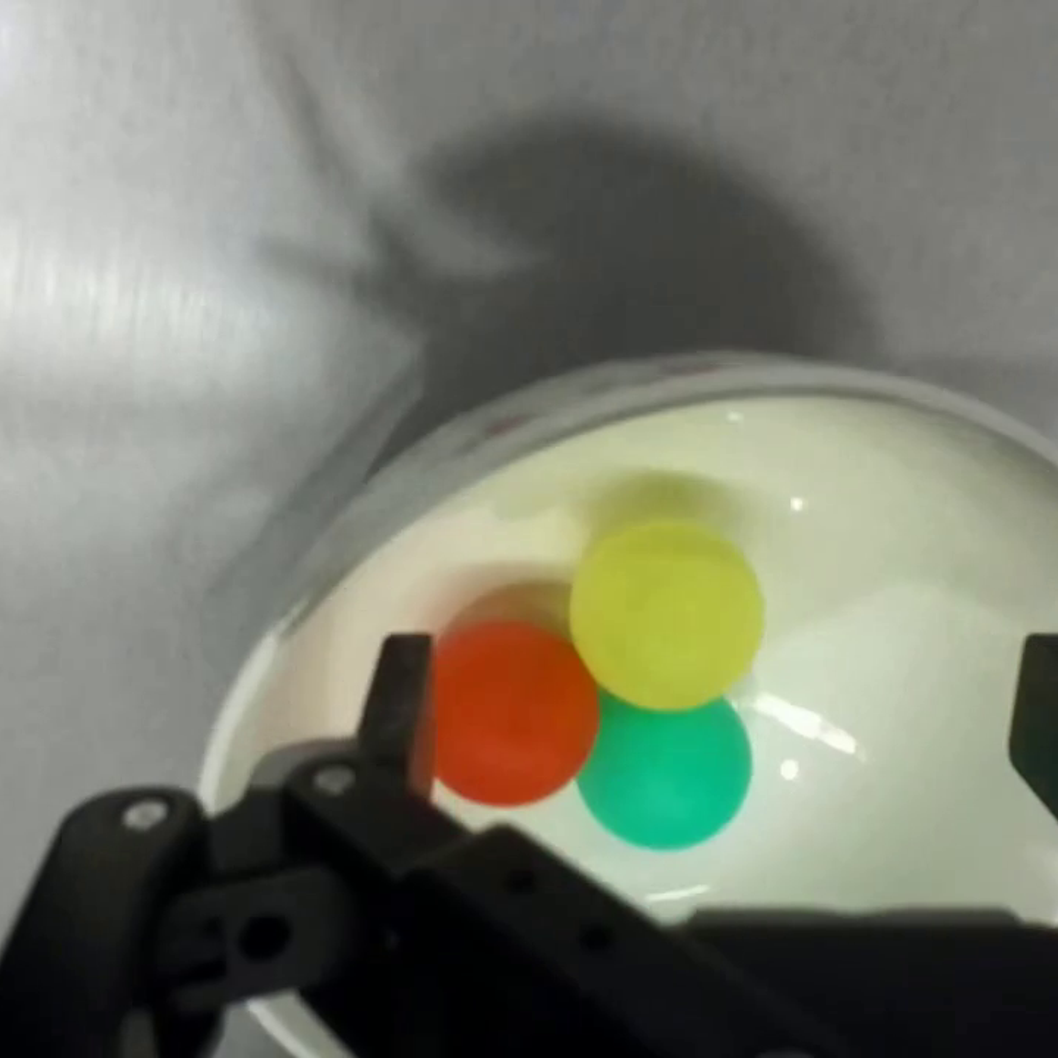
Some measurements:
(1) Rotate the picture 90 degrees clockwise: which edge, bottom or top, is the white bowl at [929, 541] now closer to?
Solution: bottom
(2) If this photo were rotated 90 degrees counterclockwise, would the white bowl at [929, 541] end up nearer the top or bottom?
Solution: top
